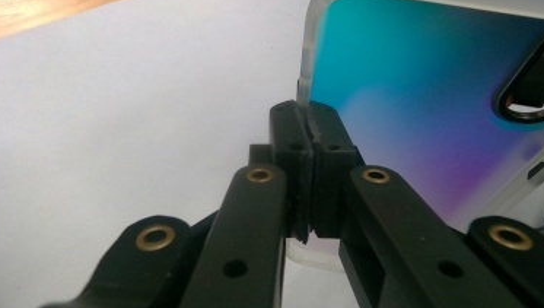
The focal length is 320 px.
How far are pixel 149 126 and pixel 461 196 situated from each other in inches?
9.75

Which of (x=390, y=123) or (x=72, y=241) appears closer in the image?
(x=390, y=123)

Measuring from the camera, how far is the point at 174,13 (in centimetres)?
37.3

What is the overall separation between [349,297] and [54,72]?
1.068ft

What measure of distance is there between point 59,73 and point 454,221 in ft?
1.118

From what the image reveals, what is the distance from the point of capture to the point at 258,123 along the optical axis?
312 mm

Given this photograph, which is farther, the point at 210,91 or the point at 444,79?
the point at 210,91

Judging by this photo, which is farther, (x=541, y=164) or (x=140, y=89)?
(x=140, y=89)

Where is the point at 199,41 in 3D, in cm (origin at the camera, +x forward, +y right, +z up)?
(35.6, -8.1, 12.6)

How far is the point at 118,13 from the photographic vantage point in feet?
1.162

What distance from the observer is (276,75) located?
1.155 feet

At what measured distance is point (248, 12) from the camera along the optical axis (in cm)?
40.3

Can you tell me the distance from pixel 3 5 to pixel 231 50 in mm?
255

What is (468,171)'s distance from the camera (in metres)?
0.134

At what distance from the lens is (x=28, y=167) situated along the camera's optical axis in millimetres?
246

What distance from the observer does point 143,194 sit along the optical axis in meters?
0.252

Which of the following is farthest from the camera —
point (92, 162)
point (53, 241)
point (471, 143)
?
point (92, 162)

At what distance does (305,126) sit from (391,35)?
38mm

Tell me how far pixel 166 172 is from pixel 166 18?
0.662ft

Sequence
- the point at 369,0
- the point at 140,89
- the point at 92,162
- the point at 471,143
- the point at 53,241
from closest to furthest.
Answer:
the point at 369,0 < the point at 471,143 < the point at 53,241 < the point at 92,162 < the point at 140,89

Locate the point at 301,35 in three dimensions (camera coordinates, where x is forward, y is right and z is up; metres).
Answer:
(0.398, 0.037, 0.149)

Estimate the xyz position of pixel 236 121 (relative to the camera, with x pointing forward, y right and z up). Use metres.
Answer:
(0.308, -0.034, 0.031)

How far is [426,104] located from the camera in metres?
0.111
